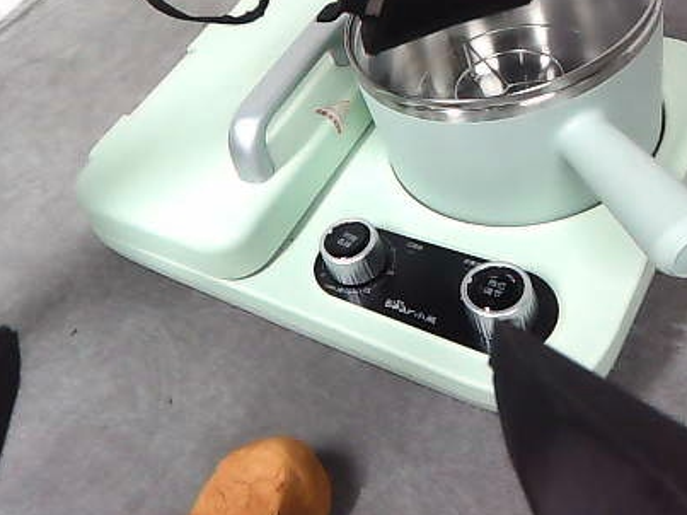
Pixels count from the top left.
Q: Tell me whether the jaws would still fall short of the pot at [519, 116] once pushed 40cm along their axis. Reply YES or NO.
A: NO
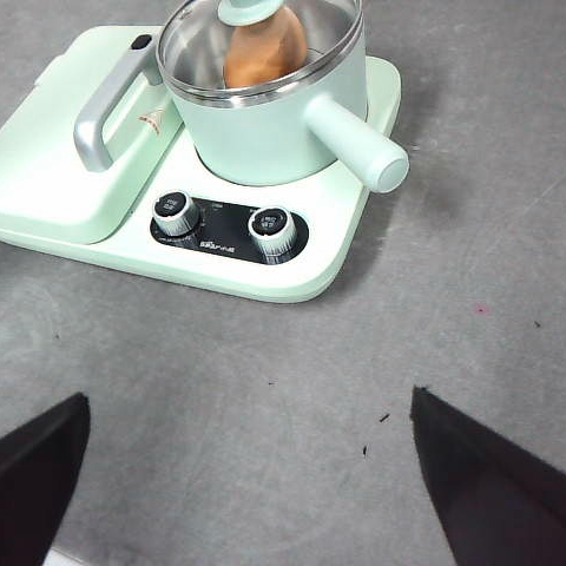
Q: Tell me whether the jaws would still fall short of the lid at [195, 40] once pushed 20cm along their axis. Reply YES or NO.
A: YES
